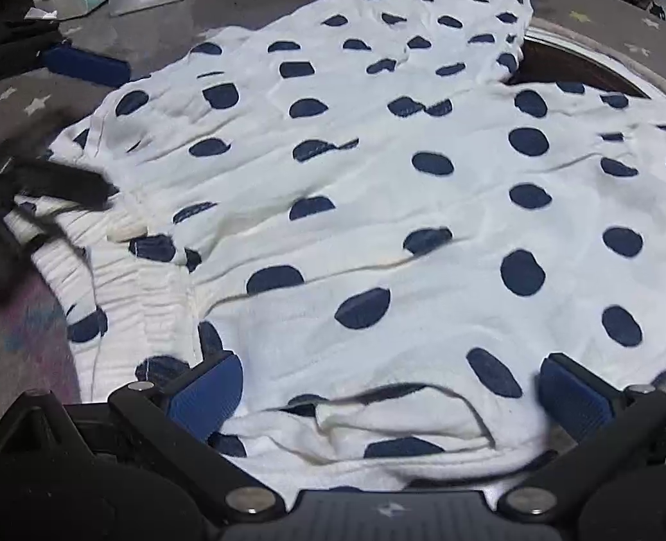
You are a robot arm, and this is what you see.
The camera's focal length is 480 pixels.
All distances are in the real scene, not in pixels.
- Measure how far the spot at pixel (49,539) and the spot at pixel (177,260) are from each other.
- Somewhere around 0.149 m.
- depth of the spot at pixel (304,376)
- Its depth is about 0.151 m.
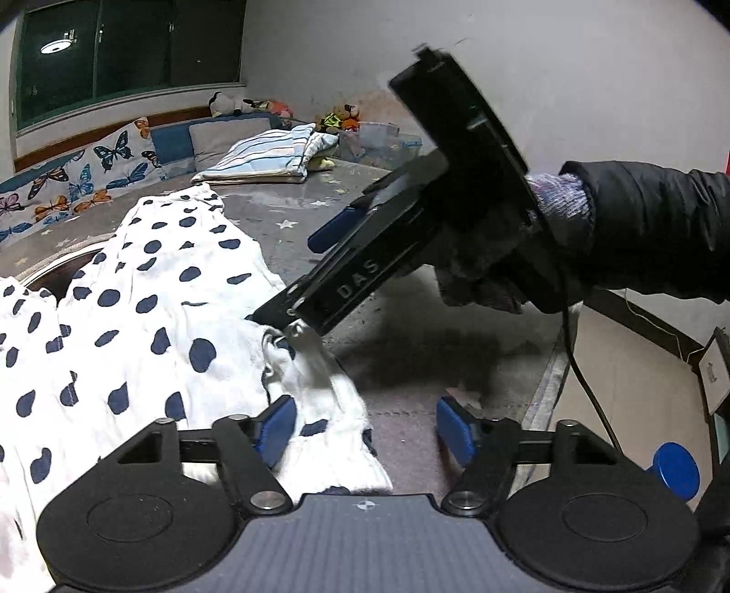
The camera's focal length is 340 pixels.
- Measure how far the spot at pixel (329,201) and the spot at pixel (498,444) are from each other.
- Somewhere around 0.417 m.
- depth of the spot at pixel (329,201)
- Its depth is about 0.440 m.
